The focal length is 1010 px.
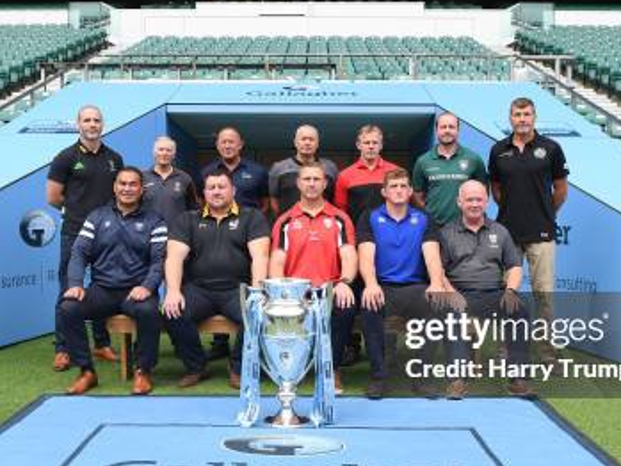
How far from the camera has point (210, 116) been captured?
964 cm

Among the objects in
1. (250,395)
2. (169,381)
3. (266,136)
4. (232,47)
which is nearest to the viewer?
(250,395)

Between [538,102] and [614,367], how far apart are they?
3.81 m

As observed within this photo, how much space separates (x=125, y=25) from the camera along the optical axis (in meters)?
27.4

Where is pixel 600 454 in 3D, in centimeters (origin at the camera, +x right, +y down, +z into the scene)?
(138, 106, 485)

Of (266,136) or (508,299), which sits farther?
(266,136)

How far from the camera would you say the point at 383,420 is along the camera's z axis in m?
5.56

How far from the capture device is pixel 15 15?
29262 millimetres

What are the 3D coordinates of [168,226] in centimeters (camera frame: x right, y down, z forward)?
(-92, -4, 650)

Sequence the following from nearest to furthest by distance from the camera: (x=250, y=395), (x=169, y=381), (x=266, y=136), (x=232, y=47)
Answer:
1. (x=250, y=395)
2. (x=169, y=381)
3. (x=266, y=136)
4. (x=232, y=47)

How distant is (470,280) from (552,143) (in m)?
1.14

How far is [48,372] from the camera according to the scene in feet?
22.0

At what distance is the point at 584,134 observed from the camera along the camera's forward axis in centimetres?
879

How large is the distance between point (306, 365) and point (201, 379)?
1290 mm

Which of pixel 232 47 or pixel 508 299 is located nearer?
pixel 508 299

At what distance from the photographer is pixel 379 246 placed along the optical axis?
6.27 meters

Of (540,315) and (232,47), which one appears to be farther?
(232,47)

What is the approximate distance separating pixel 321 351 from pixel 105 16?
25.0 meters

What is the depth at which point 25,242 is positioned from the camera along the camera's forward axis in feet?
25.8

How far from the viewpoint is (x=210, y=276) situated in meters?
6.42

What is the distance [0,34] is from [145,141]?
17178 millimetres

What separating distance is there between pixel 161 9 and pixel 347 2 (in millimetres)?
5409

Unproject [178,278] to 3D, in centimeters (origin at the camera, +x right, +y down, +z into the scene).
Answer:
(-82, 28, 624)
